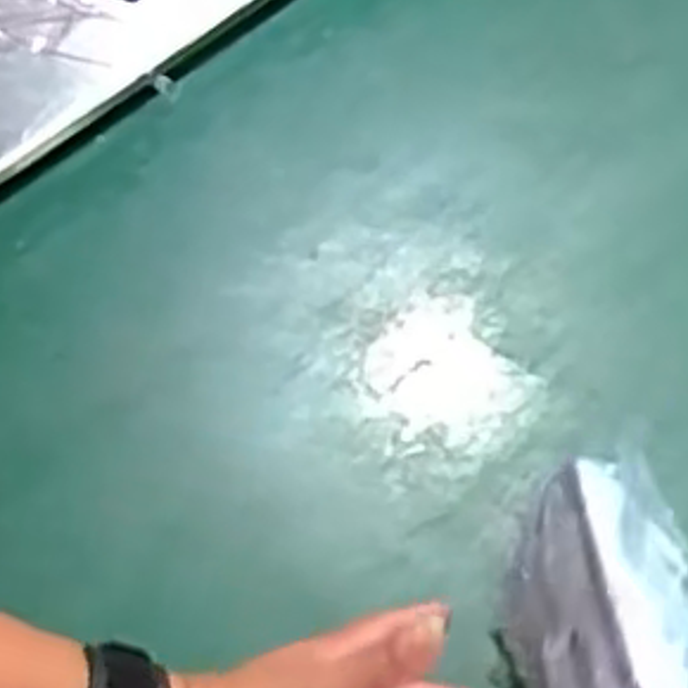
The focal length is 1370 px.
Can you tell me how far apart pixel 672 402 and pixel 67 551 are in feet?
1.175

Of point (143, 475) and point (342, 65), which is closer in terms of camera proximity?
point (143, 475)

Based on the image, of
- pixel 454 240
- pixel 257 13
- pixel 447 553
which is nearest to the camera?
pixel 447 553

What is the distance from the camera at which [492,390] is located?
813 mm

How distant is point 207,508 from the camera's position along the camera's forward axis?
2.563 feet

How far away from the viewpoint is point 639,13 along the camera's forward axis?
38.88 inches

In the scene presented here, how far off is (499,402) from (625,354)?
83mm

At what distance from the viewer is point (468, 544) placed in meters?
0.767

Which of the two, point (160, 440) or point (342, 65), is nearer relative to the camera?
point (160, 440)

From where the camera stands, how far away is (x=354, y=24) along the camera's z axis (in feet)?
3.129

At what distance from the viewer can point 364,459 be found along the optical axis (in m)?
0.795

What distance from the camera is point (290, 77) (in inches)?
36.77

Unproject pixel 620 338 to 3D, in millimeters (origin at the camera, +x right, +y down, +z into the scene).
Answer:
(165, -4, 833)

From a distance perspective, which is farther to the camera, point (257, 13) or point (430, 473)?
point (257, 13)

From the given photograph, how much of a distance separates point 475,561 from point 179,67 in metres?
0.388

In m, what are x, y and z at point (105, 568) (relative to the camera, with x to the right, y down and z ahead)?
(-0.134, 0.126, 0.773)

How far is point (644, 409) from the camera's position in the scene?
2.644 ft

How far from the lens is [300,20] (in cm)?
95.6

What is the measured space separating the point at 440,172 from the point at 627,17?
0.686ft

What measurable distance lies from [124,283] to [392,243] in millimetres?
169

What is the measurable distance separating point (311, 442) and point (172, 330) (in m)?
0.111

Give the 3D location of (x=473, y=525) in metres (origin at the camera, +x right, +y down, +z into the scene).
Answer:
(0.071, 0.101, 0.773)

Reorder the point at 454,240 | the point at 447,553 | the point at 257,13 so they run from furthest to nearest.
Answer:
the point at 257,13
the point at 454,240
the point at 447,553
